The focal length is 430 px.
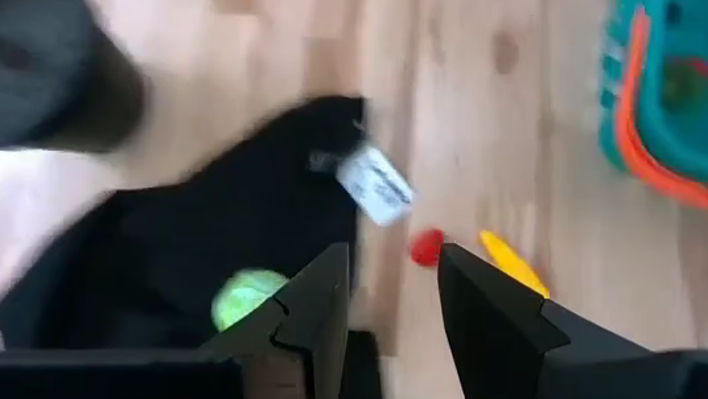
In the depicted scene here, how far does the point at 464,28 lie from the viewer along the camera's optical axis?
1.059 feet

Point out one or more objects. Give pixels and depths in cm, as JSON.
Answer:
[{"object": "white tag", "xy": [375, 185], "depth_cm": 30.9}]

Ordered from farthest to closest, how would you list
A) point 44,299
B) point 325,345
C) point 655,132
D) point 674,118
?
point 674,118
point 44,299
point 655,132
point 325,345

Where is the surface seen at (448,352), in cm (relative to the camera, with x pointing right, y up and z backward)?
(6.4, -10.3, -29.1)

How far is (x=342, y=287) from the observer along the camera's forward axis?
0.280 feet

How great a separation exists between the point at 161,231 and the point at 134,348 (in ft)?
0.257

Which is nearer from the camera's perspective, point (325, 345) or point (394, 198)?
point (325, 345)

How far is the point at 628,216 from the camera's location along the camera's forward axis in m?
0.290

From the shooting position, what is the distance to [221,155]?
1.028ft

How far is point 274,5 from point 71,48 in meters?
0.150

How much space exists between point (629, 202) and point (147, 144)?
0.359 m

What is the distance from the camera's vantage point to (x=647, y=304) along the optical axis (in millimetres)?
280

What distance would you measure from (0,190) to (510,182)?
0.397 metres

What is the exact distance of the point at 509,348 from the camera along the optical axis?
2.69 inches

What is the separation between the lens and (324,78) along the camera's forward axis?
0.329 m

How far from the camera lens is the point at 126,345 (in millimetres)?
279

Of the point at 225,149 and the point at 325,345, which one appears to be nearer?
the point at 325,345

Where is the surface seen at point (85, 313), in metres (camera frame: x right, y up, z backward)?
(-0.177, -0.075, -0.285)
